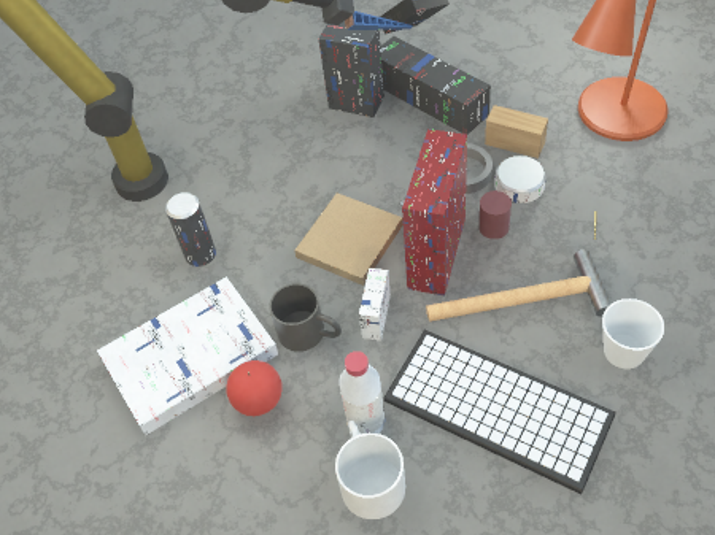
Find the distance between the box at x=348, y=238 and the camera. I need it in metres. Just the number. 1.41
What is the true 3D distance from the book at x=185, y=354 to the box at x=348, y=238, in metres? Just the number. 0.32
depth of the spot at x=363, y=18
I need it in metres. Just the number. 1.24
Assess if the spot at x=119, y=369 is at a larger distance from the camera than the spot at x=358, y=199. True or false? False.
I want the one farther from the camera, the spot at x=391, y=56 or the book at x=185, y=354. spot at x=391, y=56
What's the distance to the spot at x=626, y=26 from the camera position, in metres? Just the number. 1.18
Calculate the distance from the spot at x=506, y=296 to the spot at x=626, y=26. I need it in metres. Just the number. 0.43
